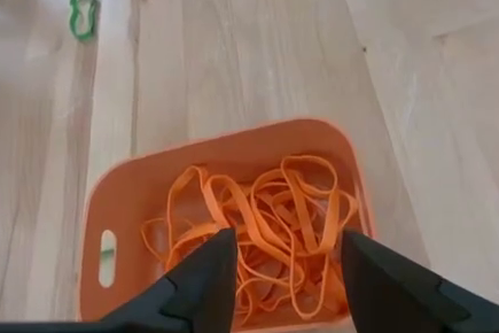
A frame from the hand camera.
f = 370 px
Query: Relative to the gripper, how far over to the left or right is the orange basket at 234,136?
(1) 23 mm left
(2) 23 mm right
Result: (1)
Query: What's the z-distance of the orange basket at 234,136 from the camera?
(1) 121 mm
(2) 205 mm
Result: (2)
